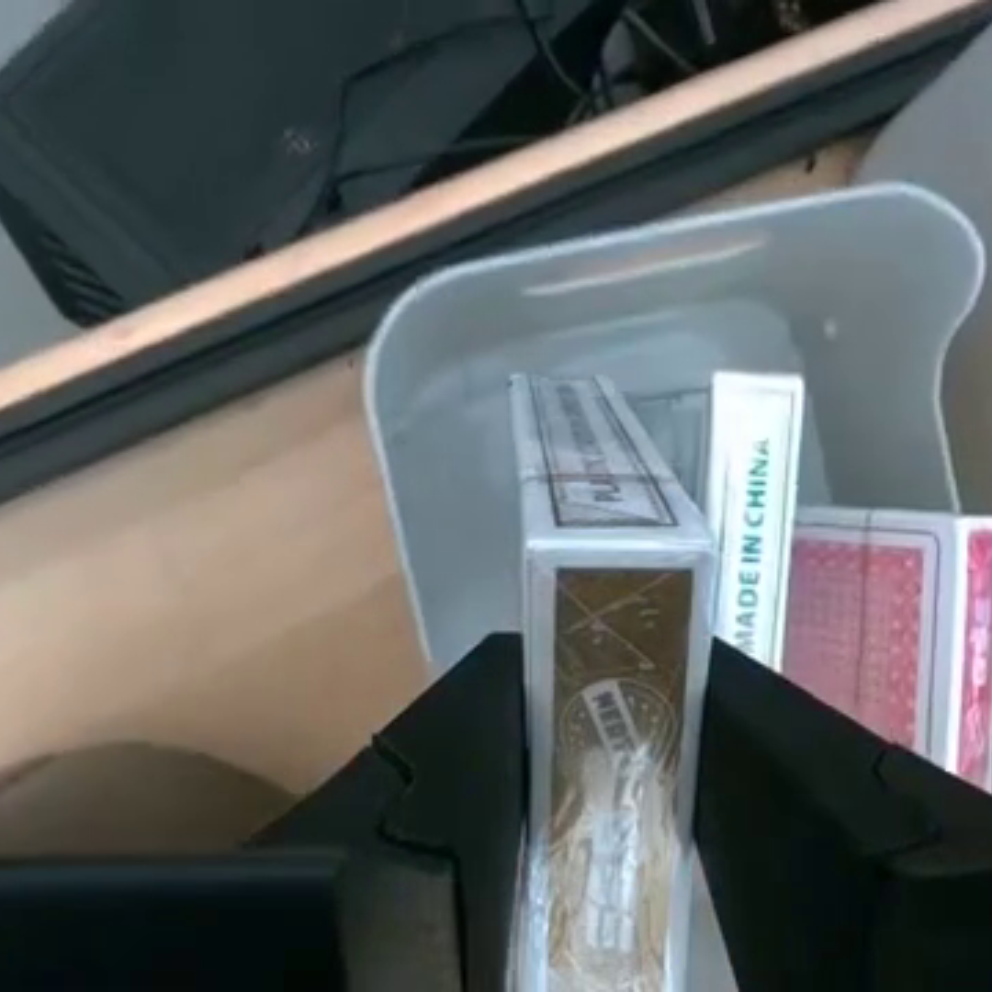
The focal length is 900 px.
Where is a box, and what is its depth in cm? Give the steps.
Position in the image: (618, 538)
Endpoints: (527, 683), (703, 682)
Span in pixels = √((703 - 527)² + (683 - 682)²) = 176 px
Actual span ≈ 1.8 cm
Depth = focal length · actual span / span in pixels = 900 · 1.8 / 176 = 9.2 cm
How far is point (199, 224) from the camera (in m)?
0.576
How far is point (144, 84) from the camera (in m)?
0.568
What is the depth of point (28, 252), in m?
0.589
